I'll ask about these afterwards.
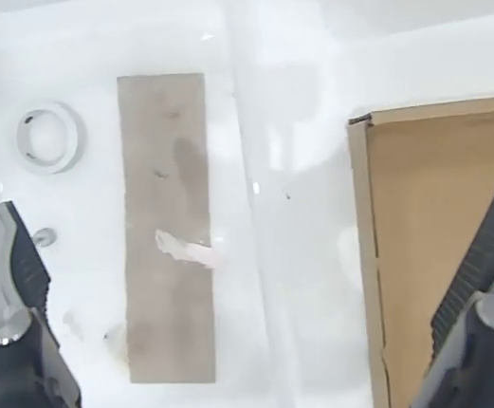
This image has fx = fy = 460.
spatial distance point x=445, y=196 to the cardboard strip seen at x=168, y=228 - 18.7cm
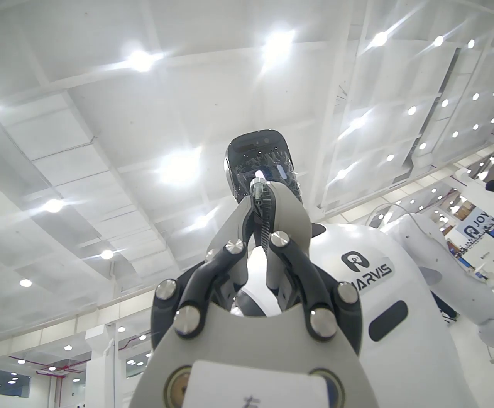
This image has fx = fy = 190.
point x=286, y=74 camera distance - 353.6cm
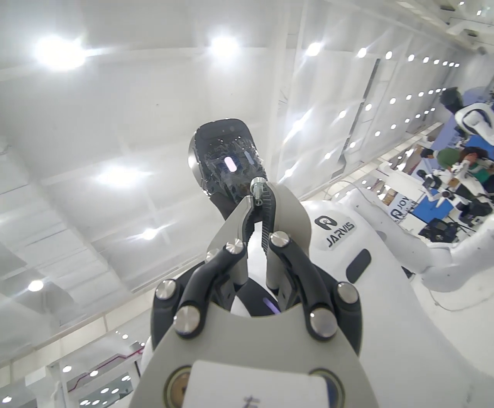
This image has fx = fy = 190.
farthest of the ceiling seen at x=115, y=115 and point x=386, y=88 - Point x=386, y=88
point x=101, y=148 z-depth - 322.4cm
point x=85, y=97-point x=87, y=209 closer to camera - Point x=85, y=97
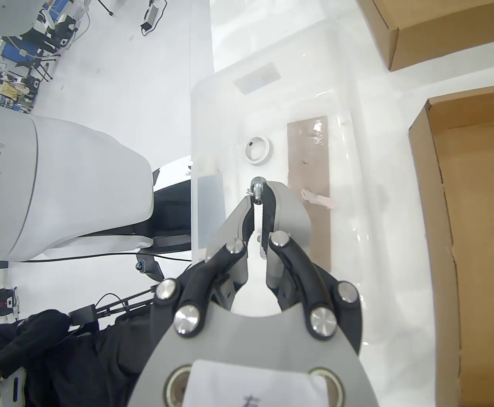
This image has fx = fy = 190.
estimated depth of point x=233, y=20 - 36.6cm
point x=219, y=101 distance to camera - 28.0cm
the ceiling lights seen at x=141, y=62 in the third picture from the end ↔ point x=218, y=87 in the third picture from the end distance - 137.5cm
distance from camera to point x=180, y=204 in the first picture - 31.3cm
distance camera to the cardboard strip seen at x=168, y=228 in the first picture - 31.6cm
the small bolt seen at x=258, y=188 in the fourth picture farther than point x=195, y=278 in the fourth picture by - 5.5cm
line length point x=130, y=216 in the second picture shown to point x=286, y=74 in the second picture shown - 460.5cm
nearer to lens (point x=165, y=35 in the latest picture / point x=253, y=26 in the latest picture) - Point x=253, y=26 in the latest picture
